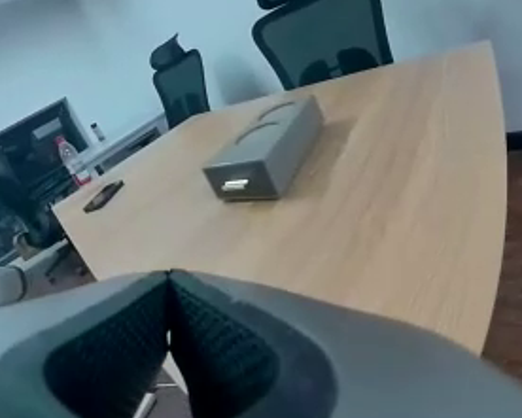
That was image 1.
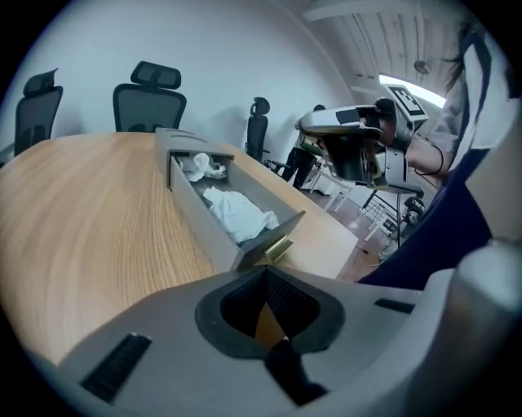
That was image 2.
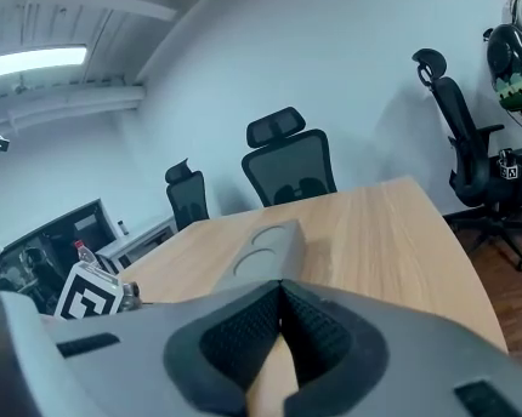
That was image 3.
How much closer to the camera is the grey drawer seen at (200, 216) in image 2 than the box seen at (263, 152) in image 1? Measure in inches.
11.1
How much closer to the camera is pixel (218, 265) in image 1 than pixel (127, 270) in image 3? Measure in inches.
16.9
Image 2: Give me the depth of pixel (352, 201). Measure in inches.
164.5
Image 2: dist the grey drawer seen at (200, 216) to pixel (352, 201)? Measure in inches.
212.5
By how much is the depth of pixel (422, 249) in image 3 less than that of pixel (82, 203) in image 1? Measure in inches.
22.3
